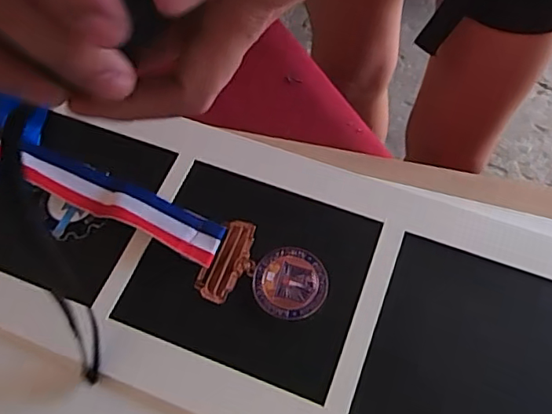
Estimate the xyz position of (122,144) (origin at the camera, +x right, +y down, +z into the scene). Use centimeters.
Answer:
(-9.6, -4.1, 34.4)

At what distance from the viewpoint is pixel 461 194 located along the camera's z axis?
339 mm

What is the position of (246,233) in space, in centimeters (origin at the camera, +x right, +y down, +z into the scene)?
(-1.7, 1.3, 31.3)

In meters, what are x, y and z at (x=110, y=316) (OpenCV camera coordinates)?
(-0.087, 0.055, 0.296)

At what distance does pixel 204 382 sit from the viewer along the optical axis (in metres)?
0.283

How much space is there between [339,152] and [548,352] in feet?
0.524

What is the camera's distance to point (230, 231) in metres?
0.313

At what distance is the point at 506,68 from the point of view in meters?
0.527

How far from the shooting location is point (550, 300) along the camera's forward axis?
29.7cm

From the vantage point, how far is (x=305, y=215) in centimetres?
35.9

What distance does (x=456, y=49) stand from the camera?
544mm

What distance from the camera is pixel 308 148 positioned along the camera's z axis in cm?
34.8

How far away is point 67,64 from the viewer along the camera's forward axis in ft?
0.539
